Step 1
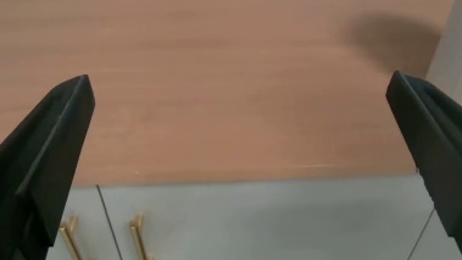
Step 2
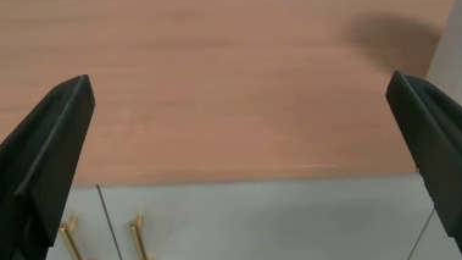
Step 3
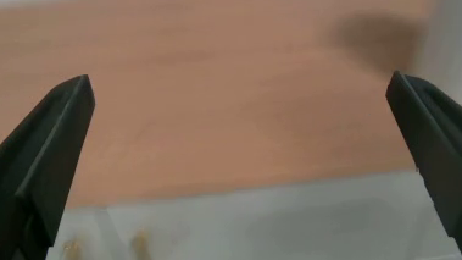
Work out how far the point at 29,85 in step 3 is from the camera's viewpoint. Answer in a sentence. I'd say 22.4 inches.
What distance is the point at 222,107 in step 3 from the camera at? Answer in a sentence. It's about 19.9 inches away.
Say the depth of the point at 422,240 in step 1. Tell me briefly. Estimated at 21.5 inches.
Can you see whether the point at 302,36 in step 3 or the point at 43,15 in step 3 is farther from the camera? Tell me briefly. The point at 43,15 in step 3, by depth.
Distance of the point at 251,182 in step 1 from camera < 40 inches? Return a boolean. True
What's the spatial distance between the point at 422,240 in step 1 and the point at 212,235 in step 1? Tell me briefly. 11.3 inches or so.
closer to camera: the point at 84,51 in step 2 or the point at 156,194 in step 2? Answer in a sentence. The point at 156,194 in step 2 is nearer.
